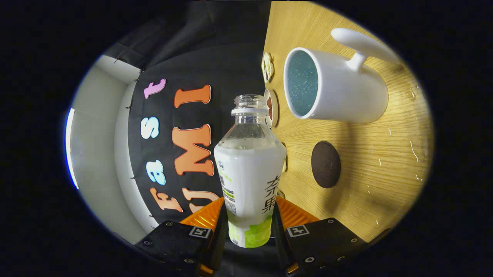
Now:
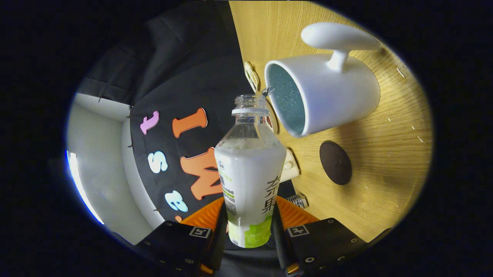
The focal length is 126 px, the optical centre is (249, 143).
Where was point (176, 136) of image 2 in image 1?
[176, 106]
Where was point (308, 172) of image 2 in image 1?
[294, 171]
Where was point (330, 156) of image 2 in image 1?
[322, 157]
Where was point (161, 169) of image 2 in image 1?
[151, 135]
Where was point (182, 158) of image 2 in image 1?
[175, 129]
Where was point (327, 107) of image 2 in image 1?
[338, 99]
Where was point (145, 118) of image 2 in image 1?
[151, 84]
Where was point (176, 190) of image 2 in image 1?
[159, 160]
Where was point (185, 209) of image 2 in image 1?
[163, 182]
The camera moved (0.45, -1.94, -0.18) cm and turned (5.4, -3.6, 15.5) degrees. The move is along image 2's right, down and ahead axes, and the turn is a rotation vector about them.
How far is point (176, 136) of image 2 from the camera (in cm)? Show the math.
Same point in image 1: (176, 106)
Lens distortion: too large to triangulate
Depth by eye ≈ 80.6 cm
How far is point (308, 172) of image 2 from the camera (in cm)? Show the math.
Same point in image 1: (294, 171)
Lens distortion: too large to triangulate
Depth by eye ≈ 37.5 cm
